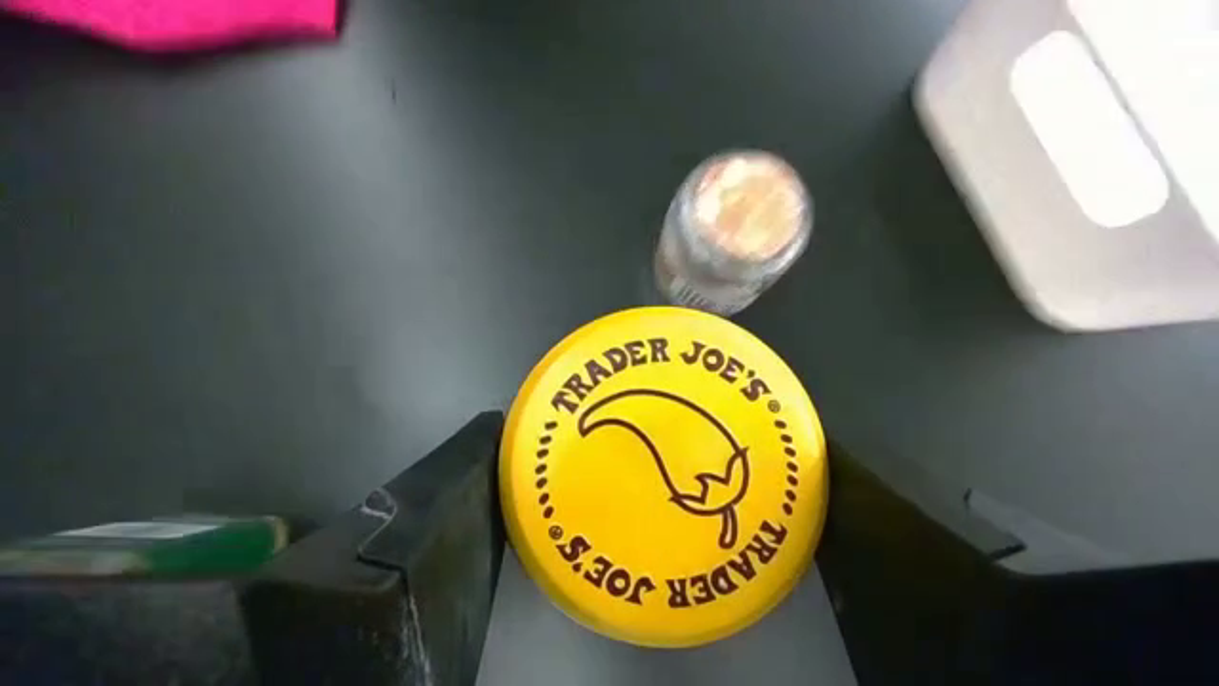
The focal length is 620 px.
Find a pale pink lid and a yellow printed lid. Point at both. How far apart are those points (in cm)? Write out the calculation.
Pale pink lid: pixel (738, 227), depth: about 17.5 cm
Yellow printed lid: pixel (661, 475), depth: about 8.7 cm
Gap across the image: about 5.8 cm
Depth gap = 17.5 - 8.7 = 8.8 cm
Straight-line distance = sqrt(gap across the image^2 + depth gap^2) = sqrt(5.8^2 + 8.8^2) = 10.5 cm
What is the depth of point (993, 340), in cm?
23.0
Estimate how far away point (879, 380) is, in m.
0.226
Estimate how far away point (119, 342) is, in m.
0.218
